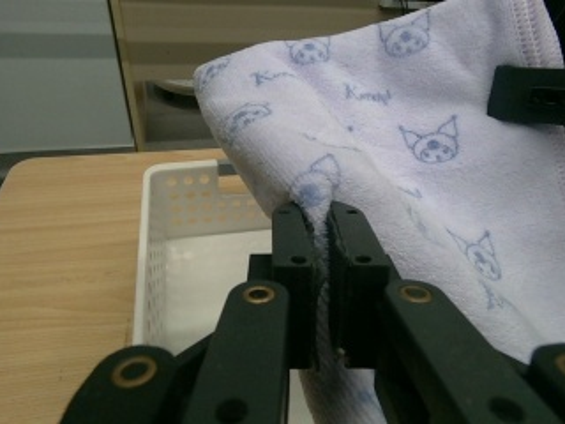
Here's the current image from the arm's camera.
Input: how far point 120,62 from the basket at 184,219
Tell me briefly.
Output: About 111.1 cm, straight-line.
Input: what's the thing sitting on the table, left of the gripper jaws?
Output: It's a white plastic basket with holes in its sides.
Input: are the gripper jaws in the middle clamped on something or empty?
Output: They're clamped on a pale cloth with a blue cartoon print.
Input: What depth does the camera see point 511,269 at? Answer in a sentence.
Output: It's 16.6 cm away.
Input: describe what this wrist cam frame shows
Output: A black gripper is holding a pale towel with blue cartoon faces, next to a white plastic basket on a light wooden table, with part of another black gripper at the upper right.
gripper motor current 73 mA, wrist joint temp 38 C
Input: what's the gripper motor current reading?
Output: The gripper motor current is 73 mA.
